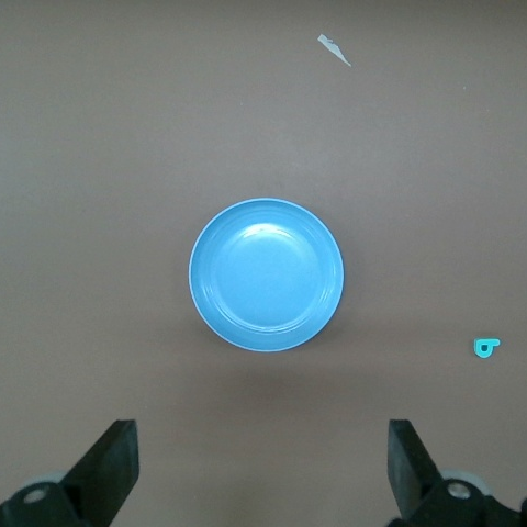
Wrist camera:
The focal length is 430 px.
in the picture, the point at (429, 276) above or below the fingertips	above
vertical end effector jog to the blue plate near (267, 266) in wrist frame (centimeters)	up: 3.0
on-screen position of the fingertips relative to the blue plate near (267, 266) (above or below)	below
